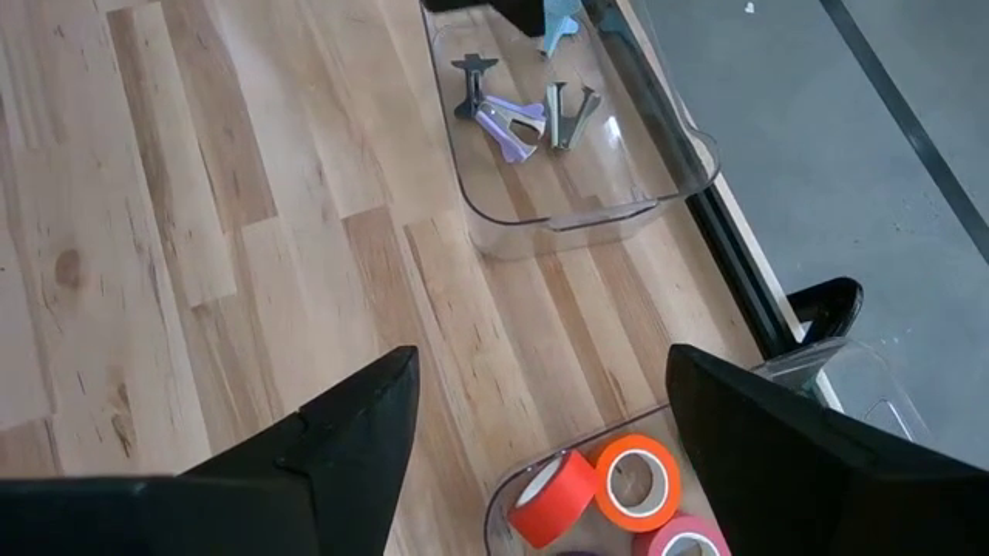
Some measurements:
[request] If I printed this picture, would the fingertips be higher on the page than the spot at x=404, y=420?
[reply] Yes.
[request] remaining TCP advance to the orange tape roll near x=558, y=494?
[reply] About 14.0 cm along the axis.
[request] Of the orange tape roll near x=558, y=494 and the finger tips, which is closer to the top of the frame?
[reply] The finger tips are closer to the top edge than the orange tape roll near x=558, y=494.
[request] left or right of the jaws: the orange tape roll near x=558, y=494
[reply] Right, that's it.
